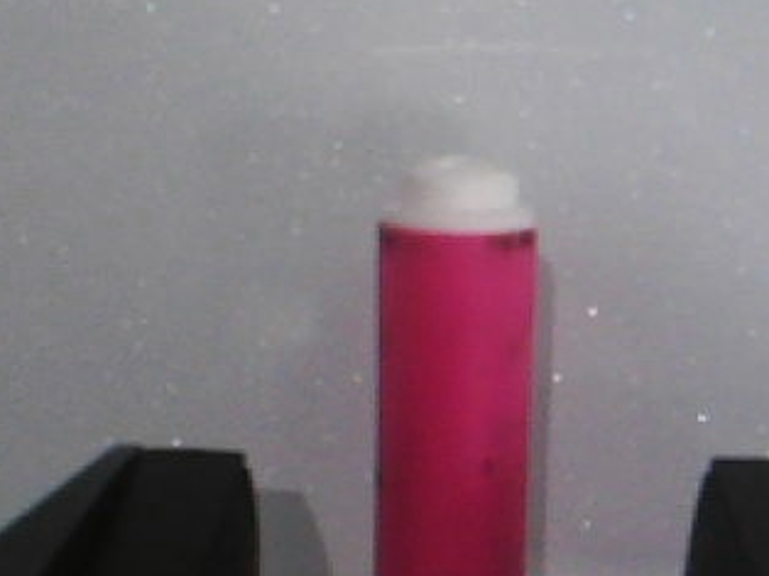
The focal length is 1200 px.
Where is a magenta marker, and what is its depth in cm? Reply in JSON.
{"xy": [461, 229], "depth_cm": 10.7}
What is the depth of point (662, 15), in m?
0.120
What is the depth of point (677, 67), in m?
0.120
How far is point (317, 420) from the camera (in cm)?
12.8
